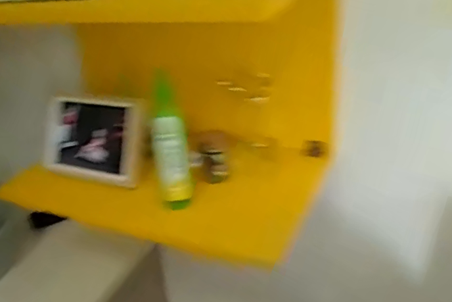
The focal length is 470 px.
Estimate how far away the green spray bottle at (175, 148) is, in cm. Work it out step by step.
Endpoints: (159, 69), (178, 209)
Real size: about 19.2 cm
Apparent size = sqrt((178 - 159)^2 + (209 - 69)^2) = 141 px
Distance = focal length * real size / apparent size = 470 * 19.2 / 141 = 64.0 cm
